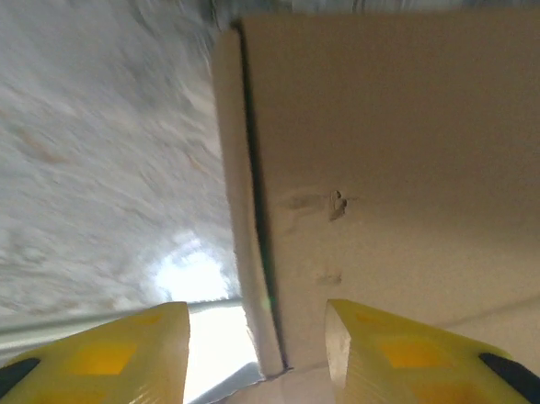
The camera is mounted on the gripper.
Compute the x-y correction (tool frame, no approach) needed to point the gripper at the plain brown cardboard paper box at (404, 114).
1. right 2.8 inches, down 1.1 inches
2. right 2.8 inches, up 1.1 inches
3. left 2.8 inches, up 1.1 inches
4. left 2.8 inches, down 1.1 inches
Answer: 2
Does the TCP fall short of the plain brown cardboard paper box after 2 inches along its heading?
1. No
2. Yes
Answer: 2
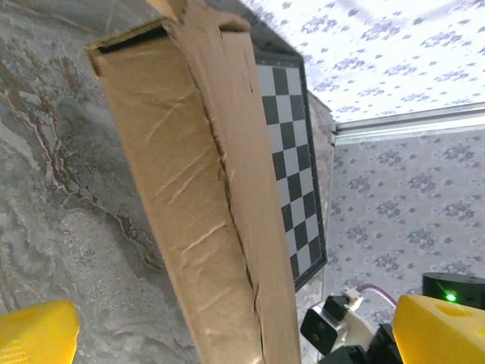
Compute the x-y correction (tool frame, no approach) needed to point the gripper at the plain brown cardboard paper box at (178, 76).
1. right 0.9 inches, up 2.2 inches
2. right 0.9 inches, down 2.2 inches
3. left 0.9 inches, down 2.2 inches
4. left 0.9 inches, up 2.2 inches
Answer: 4
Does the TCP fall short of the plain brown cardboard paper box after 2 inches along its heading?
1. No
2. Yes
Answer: 2
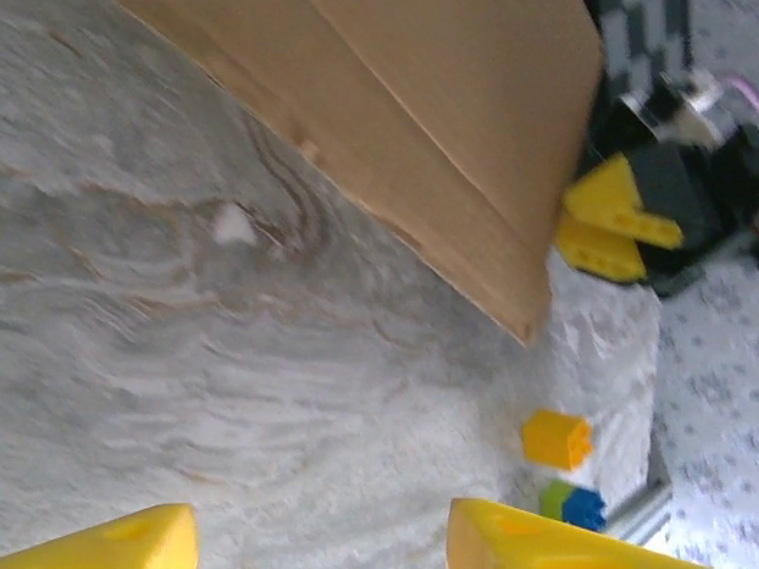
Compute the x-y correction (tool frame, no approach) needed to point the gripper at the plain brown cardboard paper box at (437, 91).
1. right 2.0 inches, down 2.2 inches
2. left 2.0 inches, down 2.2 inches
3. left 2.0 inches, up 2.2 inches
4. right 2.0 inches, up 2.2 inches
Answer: 4
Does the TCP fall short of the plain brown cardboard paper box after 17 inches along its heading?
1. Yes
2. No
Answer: 2
